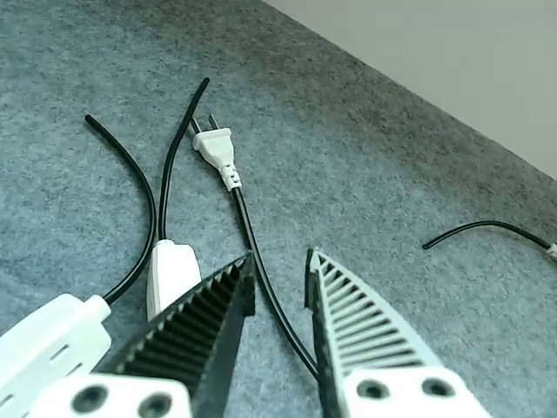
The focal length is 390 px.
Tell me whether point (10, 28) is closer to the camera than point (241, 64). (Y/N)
Y.
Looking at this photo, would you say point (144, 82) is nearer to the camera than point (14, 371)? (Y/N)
N.
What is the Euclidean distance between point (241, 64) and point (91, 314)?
Around 20.8 centimeters.
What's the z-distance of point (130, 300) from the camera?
Around 18.7 centimeters.
